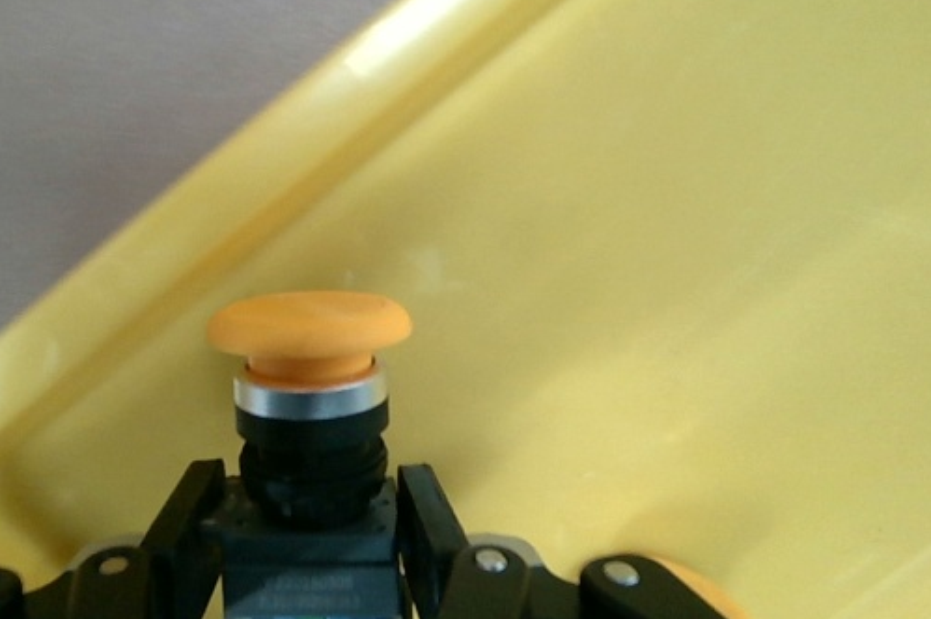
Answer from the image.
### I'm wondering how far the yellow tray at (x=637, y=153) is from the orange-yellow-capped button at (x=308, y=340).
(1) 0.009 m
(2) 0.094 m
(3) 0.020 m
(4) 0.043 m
2

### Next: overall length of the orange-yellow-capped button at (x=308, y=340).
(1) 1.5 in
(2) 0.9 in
1

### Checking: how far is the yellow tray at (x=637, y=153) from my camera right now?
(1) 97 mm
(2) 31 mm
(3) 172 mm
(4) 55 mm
3

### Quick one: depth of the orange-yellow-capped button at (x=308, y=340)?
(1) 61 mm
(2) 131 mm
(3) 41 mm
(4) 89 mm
2

